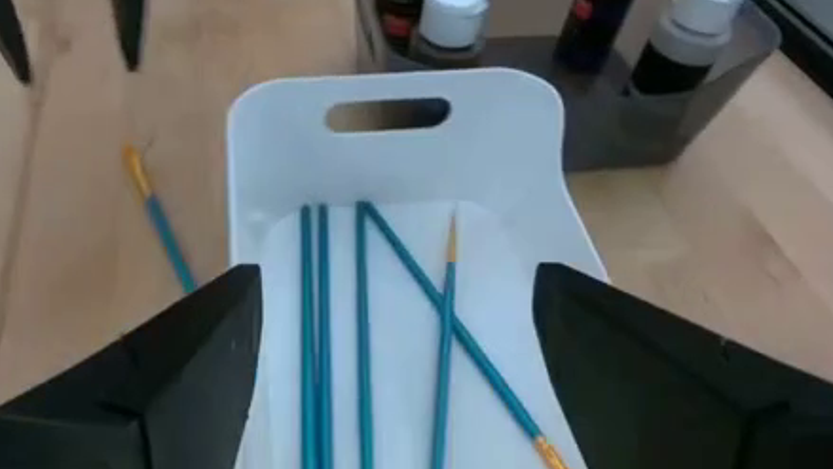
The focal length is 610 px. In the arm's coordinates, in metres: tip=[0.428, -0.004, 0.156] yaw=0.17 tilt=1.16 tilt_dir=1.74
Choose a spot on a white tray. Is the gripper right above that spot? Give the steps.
White tray: pixel (475, 166)
Going straight down, the gripper lands: below the image
Offset right in the image ≈ 0.057 m
Offset up in the image ≈ 0.154 m
Image right, in the arm's axes = (cos(yaw), sin(yaw)) = (cos(0.17), sin(0.17)) = (0.986, 0.169)
Image up, in the arm's axes = (-sin(yaw), cos(yaw)) = (-0.169, 0.986)
Move = offset right × image right + offset up × image up = 0.057 × (0.986, 0.169) + 0.154 × (-0.169, 0.986) = (0.030, 0.161) m
Goal = tip + move = (0.428, -0.004) + (0.030, 0.161) = (0.458, 0.157) m
Length of the move = √(0.030² + 0.161²) = 0.164 m
Lined up (within 0.02 m)? 0.164 ≥ 0.02, so no
